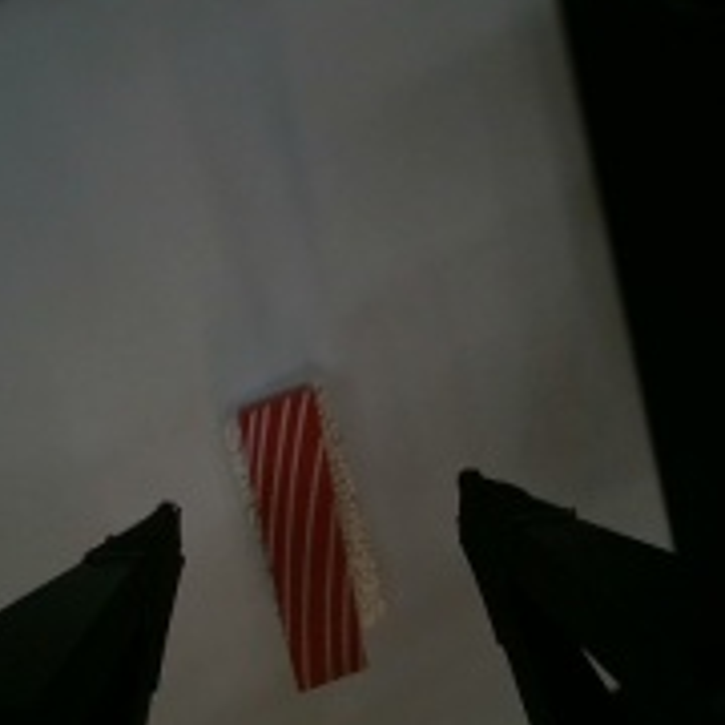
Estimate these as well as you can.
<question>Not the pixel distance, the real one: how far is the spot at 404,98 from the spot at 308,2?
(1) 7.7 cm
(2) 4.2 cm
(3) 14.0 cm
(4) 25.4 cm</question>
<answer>(2)</answer>
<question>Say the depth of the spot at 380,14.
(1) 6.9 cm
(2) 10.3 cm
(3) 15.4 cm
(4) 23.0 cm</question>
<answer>(4)</answer>
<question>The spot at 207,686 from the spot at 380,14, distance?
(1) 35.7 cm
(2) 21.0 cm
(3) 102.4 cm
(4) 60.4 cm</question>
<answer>(2)</answer>
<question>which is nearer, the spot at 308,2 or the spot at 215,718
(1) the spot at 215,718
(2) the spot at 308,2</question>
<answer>(2)</answer>
